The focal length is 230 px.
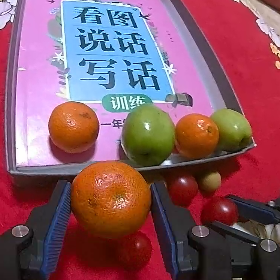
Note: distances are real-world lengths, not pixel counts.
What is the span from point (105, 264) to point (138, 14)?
12.13 inches

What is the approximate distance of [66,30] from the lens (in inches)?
9.20

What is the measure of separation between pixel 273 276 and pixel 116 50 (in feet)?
0.814

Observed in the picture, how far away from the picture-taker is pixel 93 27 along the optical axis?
0.820 feet

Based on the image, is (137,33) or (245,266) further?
(137,33)

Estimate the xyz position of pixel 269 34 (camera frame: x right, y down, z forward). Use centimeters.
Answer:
(30.1, -23.0, 42.4)

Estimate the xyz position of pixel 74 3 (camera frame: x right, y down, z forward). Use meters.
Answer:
(-0.083, -0.183, 0.261)

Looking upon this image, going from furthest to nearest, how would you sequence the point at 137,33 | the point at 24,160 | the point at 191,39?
the point at 191,39 → the point at 137,33 → the point at 24,160

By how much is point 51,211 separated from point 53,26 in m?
0.222

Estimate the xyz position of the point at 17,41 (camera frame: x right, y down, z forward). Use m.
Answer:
(-0.121, -0.099, 0.194)

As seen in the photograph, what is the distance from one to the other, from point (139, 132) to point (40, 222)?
0.103 m

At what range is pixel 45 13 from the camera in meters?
0.234

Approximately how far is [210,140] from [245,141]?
45mm

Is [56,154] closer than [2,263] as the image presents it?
No

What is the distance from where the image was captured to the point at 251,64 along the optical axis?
0.345 meters

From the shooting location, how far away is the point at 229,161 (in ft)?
0.798

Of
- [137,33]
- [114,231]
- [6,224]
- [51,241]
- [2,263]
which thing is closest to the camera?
[2,263]

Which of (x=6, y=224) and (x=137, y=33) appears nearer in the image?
(x=6, y=224)

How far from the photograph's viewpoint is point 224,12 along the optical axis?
0.390 meters

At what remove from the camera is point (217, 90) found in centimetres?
26.7

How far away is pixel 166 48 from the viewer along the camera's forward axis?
28.0 cm

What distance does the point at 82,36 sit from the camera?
0.237 meters

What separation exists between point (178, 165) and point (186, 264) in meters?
0.111
